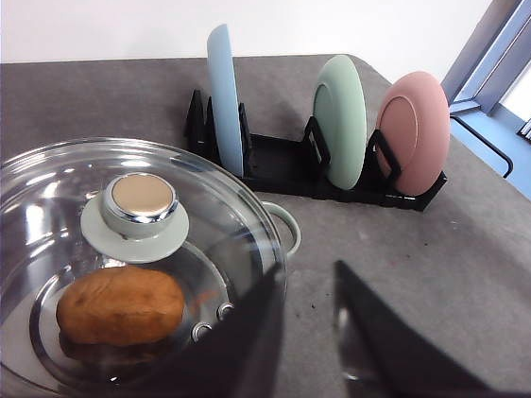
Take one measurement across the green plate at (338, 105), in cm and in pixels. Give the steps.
Physical size ≈ 19.0 cm
Opposite edges: (332, 57), (349, 188)
Size in the image = sqrt((349 - 332)^2 + (188 - 57)^2) = 132 px
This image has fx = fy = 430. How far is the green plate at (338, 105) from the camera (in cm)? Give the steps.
Distance = focal length * physical size / size in the image = 430 * 19.0 / 132 = 61.9 cm
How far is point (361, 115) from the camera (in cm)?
56.4
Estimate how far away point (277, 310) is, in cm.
14.0
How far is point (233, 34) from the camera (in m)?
0.877
